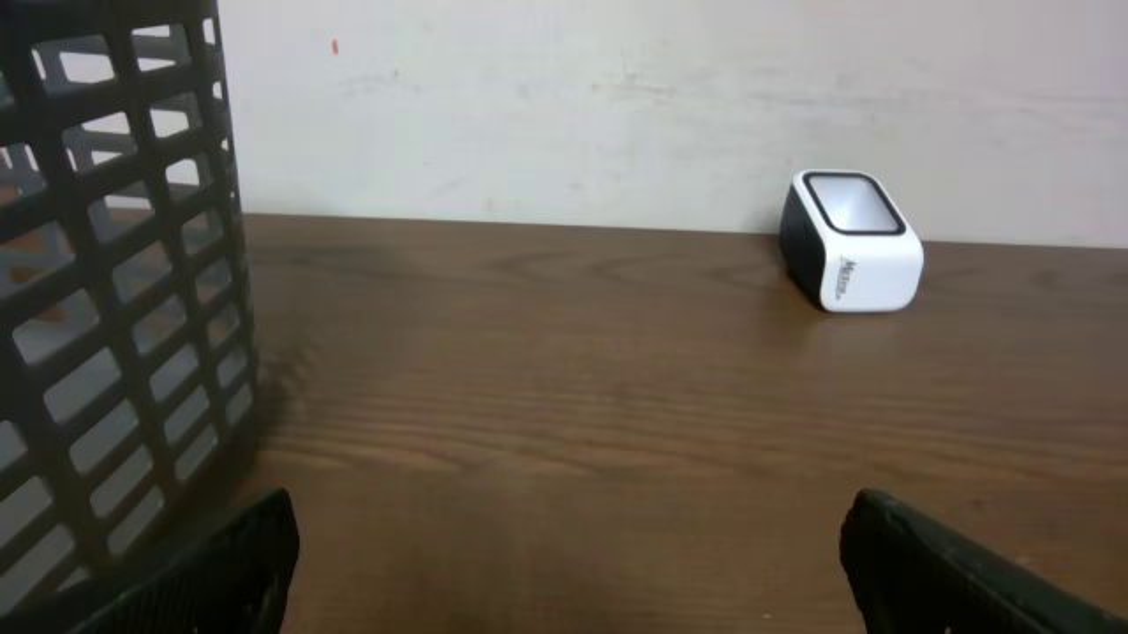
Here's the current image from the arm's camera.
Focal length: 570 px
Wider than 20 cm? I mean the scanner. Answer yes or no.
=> no
